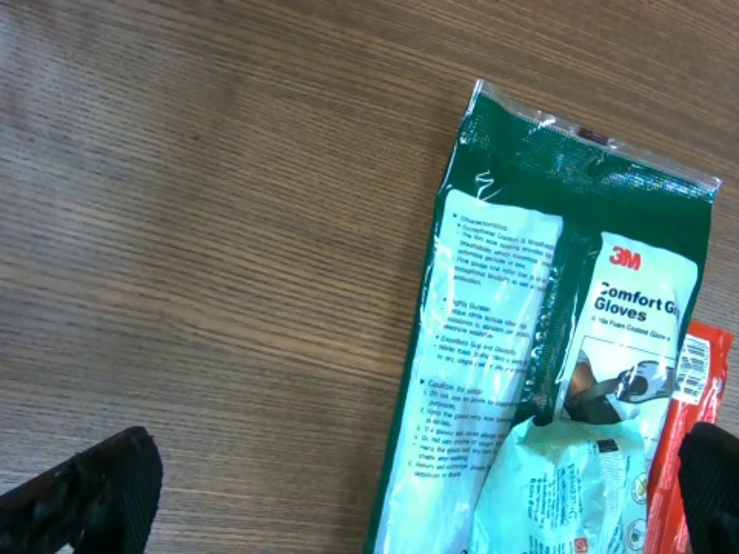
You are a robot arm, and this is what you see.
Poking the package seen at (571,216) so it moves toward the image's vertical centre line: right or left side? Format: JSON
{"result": "right"}
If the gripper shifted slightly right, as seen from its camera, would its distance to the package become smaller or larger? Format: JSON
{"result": "smaller"}
